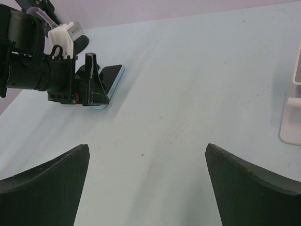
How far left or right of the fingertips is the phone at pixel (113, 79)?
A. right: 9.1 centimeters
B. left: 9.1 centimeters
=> B.
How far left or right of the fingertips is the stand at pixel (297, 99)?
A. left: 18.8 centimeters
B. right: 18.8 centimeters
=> B.
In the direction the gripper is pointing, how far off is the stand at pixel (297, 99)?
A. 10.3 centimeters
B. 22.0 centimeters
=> A.
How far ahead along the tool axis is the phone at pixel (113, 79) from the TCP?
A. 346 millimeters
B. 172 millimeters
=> A.
